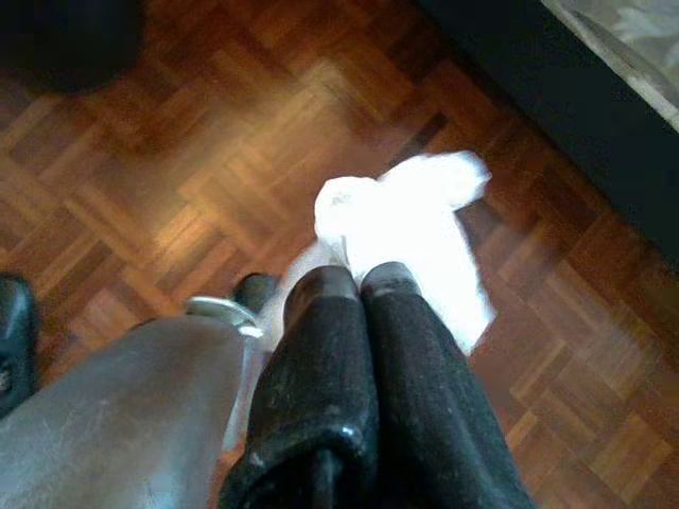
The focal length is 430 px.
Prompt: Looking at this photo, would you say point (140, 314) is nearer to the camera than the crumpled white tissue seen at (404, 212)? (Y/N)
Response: N.

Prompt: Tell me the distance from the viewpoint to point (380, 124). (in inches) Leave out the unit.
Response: 26.1

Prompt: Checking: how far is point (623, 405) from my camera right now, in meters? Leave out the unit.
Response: 0.714

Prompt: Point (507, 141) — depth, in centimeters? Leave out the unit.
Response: 67.7

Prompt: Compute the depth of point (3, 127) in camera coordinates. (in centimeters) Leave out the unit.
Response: 62.4

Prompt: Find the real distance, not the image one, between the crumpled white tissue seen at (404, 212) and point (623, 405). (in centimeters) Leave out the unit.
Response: 80.0

